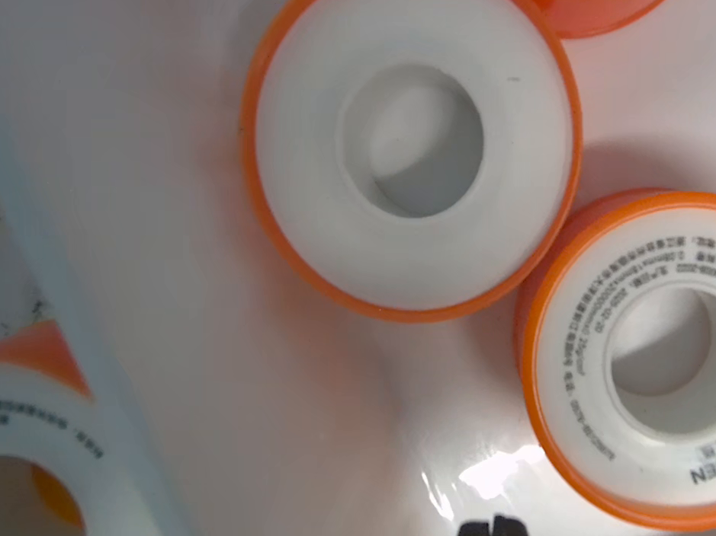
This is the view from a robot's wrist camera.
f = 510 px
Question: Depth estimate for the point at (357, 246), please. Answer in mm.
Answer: Approximately 113 millimetres.

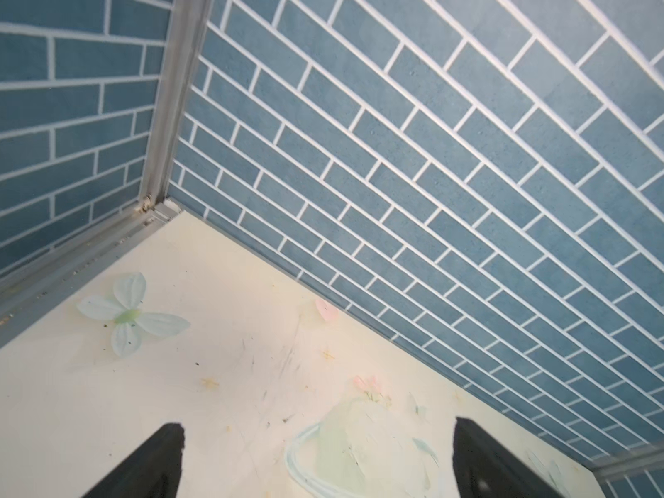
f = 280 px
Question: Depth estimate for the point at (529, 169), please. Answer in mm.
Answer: Approximately 426 millimetres.

